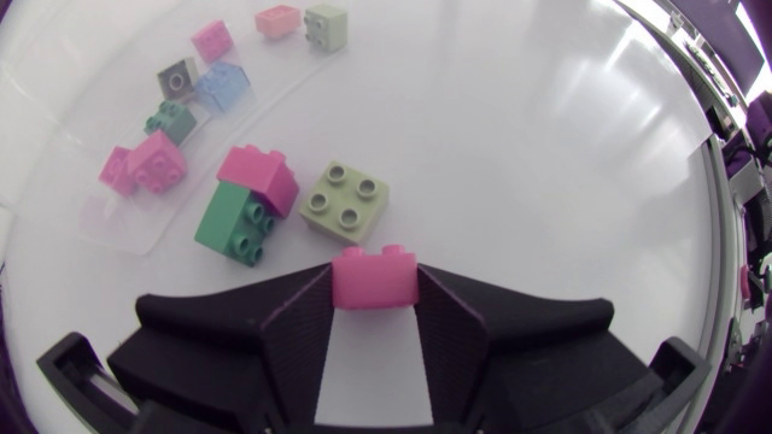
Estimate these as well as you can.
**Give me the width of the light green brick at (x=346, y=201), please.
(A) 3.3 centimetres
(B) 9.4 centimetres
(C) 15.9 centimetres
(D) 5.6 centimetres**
(A) 3.3 centimetres

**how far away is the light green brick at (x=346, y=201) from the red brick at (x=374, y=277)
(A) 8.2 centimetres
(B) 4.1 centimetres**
(B) 4.1 centimetres

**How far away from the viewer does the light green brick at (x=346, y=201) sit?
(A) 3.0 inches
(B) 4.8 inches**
(B) 4.8 inches

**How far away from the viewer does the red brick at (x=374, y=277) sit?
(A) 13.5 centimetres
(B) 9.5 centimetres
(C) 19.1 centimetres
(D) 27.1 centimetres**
(B) 9.5 centimetres

